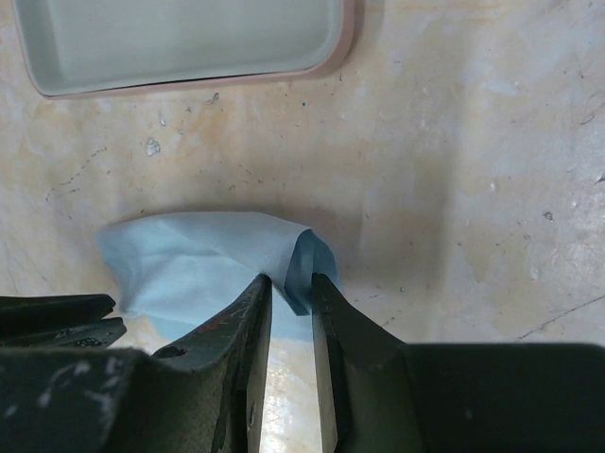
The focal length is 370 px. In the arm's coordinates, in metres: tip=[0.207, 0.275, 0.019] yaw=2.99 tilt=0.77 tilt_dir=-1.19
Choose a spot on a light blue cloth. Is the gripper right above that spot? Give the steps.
Light blue cloth: pixel (181, 266)
Going straight down, the gripper lands at: (293, 279)
Error right in the image ≈ -0.065 m
Error up in the image ≈ -0.007 m, ignoring height (the point only appears above the landing spot because of the viewpoint)
Image right, in the arm's axes = (cos(yaw), sin(yaw)) = (cos(2.99), sin(2.99)) = (-0.989, 0.151)
Image up, in the arm's axes = (-sin(yaw), cos(yaw)) = (-0.151, -0.989)
Move = error right × image right + error up × image up = -0.065 × (-0.989, 0.151) + (-0.007) × (-0.151, -0.989) = (0.065, -0.003) m
Goal = tip + move = (0.207, 0.275) + (0.065, -0.003) = (0.272, 0.272) m
Distance to move = √(0.065² + (-0.003)²) = 0.065 m
Lined up (within 0.02 m)? 0.065 ≥ 0.02, so no
